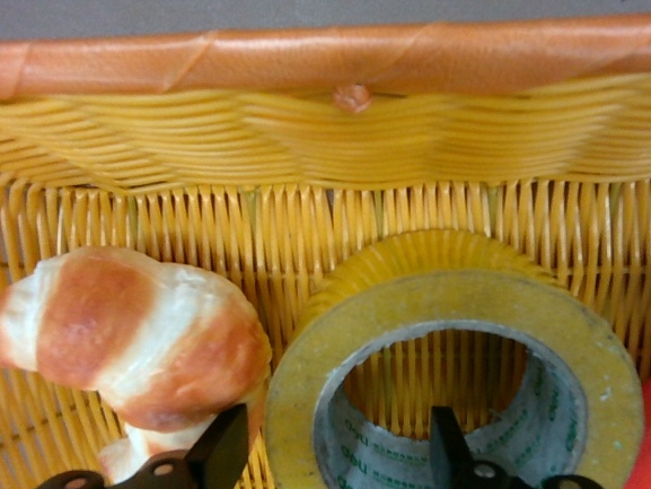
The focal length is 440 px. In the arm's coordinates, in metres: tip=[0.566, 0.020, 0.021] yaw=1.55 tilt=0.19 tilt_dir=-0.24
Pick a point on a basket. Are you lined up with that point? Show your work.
Basket: pixel (214, 151)
Where the gripper would land: (337, 441)
Gap right in the picture: about -0.031 m
Gap up in the picture: about 0.105 m
Picture right, in the arm's axes = (cos(yaw), sin(yaw)) = (cos(1.55), sin(1.55)) = (0.021, 1.000)
Picture up, in the arm's axes = (-sin(yaw), cos(yaw)) = (-1.000, 0.021)
Move = gap right * picture right + gap up * picture up = -0.031 * (0.021, 1.000) + 0.105 * (-1.000, 0.021) = (-0.106, -0.029) m
Goal = tip + move = (0.566, 0.020) + (-0.106, -0.029) = (0.460, -0.009) m
Distance to move = sqrt((-0.106)^2 + (-0.029)^2) = 0.110 m
Lined up (within 0.02 m)? 0.110 >= 0.02, so no
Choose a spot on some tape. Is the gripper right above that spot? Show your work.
Tape: pixel (354, 480)
Where the gripper would land: (337, 441)
Gap right in the picture: about 0.007 m
Gap up in the picture: about -0.006 m
Picture right, in the arm's axes = (cos(yaw), sin(yaw)) = (cos(1.55), sin(1.55)) = (0.021, 1.000)
Picture up, in the arm's axes = (-sin(yaw), cos(yaw)) = (-1.000, 0.021)
Move = gap right * picture right + gap up * picture up = 0.007 * (0.021, 1.000) + (-0.006) * (-1.000, 0.021) = (0.006, 0.007) m
Goal = tip + move = (0.566, 0.020) + (0.006, 0.007) = (0.572, 0.027) m
Distance to move = sqrt(0.006^2 + 0.007^2) = 0.009 m
Lined up (within 0.02 m)? 0.009 < 0.02, so yes
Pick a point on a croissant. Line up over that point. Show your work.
Croissant: pixel (166, 339)
Where the gripper would land: (337, 441)
Gap right in the picture: about -0.046 m
Gap up in the picture: about 0.052 m
Picture right, in the arm's axes = (cos(yaw), sin(yaw)) = (cos(1.55), sin(1.55)) = (0.021, 1.000)
Picture up, in the arm's axes = (-sin(yaw), cos(yaw)) = (-1.000, 0.021)
Move = gap right * picture right + gap up * picture up = -0.046 * (0.021, 1.000) + 0.052 * (-1.000, 0.021) = (-0.053, -0.045) m
Goal = tip + move = (0.566, 0.020) + (-0.053, -0.045) = (0.513, -0.025) m
Distance to move = sqrt((-0.053)^2 + (-0.045)^2) = 0.070 m
Lined up before the move (within 0.02 m)? 0.070 >= 0.02, so no
